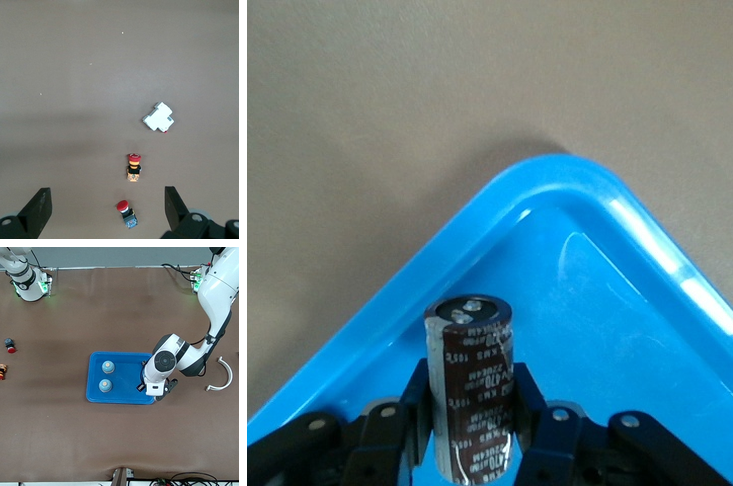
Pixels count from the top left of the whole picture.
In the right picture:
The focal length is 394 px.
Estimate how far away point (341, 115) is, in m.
0.17
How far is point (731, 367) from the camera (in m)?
0.17
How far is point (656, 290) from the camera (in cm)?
17.4
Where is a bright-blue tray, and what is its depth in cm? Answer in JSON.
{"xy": [618, 305], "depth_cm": 19.0}
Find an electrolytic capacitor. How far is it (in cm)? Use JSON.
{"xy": [469, 379], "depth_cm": 12.5}
